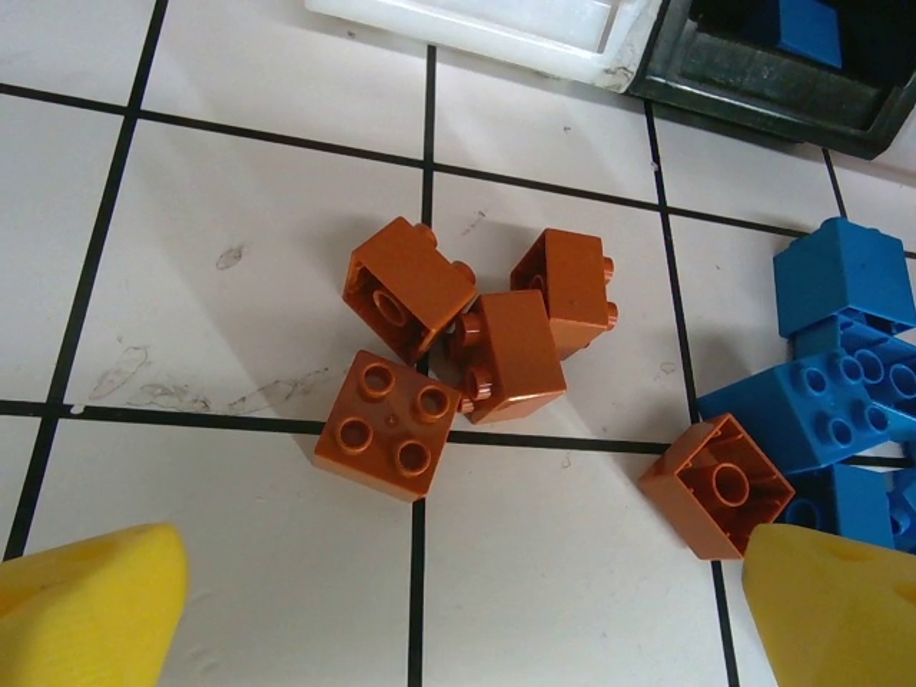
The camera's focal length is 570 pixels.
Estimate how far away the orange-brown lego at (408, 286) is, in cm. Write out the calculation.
Physical size ≈ 3.2 cm
Edge pixels: (365, 243), (447, 325)
Size in pixels = √((447 − 365)² + (325 − 243)²) = 116 px
Distance = focal length × physical size ÷ size in pixels = 570 × 3.2 ÷ 116 = 15.7 cm
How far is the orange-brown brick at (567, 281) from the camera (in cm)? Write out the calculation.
Physical size ≈ 3.5 cm
Edge pixels: (538, 238), (602, 331)
Size in pixels = √((602 − 538)² + (331 − 238)²) = 113 px
Distance = focal length × physical size ÷ size in pixels = 570 × 3.5 ÷ 113 = 17.7 cm
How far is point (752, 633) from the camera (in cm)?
17.9
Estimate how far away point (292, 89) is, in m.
0.204
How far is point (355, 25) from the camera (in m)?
0.223
